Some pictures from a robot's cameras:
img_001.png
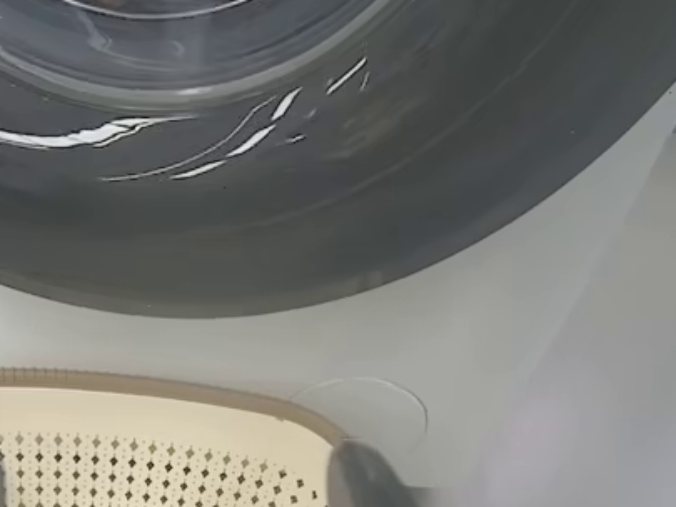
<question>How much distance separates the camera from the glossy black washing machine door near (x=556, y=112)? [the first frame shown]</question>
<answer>I'd estimate 37.0 centimetres.</answer>
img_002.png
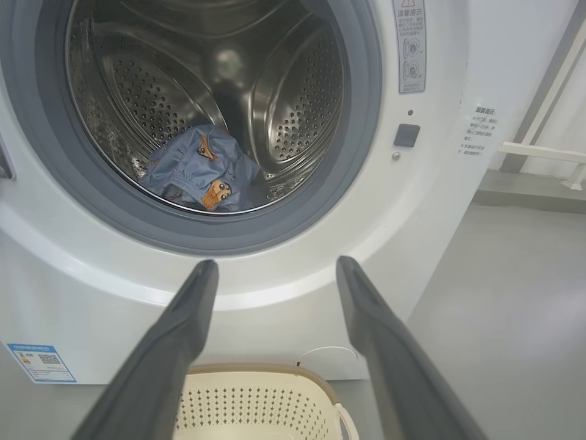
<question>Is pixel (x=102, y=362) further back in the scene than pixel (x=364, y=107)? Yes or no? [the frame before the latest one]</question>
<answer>yes</answer>
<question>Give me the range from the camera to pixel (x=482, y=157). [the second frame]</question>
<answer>29.4 centimetres.</answer>
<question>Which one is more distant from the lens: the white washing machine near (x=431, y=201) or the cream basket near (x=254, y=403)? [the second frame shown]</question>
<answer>My answer is the cream basket.</answer>
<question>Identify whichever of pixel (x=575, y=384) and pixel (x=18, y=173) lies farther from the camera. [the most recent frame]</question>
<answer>Pixel (x=575, y=384) is further away.</answer>
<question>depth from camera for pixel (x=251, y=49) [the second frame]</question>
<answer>52.5 centimetres from the camera.</answer>
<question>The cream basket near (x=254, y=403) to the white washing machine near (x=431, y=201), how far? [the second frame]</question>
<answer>I'd say 38.2 centimetres.</answer>
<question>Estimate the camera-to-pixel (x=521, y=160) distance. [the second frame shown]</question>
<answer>About 136.5 centimetres.</answer>
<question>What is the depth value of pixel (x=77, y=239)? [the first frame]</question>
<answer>About 39.7 centimetres.</answer>
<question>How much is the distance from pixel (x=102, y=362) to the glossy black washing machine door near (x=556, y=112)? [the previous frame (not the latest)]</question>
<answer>Estimated: 30.7 centimetres.</answer>
